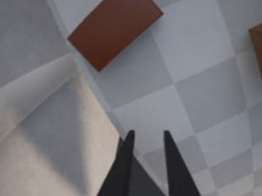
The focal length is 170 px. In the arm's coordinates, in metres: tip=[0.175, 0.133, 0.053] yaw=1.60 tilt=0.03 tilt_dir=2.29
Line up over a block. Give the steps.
Block: pixel (114, 24)
Spot straight below the gripper: (148, 106)
Error right in the image ≈ -0.020 m
Error up in the image ≈ 0.063 m
Image right, in the arm's axes = (cos(yaw), sin(yaw)) = (cos(1.60), sin(1.60)) = (-0.029, 1.000)
Image up, in the arm's axes = (-sin(yaw), cos(yaw)) = (-1.000, -0.029)
Move = error right * image right + error up * image up = -0.020 * (-0.029, 1.000) + 0.063 * (-1.000, -0.029) = (-0.062, -0.022) m
New position = tip + move = (0.175, 0.133) + (-0.062, -0.022) = (0.113, 0.111) m
Distance to move = sqrt((-0.062)^2 + (-0.022)^2) = 0.066 m
Lined up already (within 0.02 m)? 0.066 >= 0.02, so no
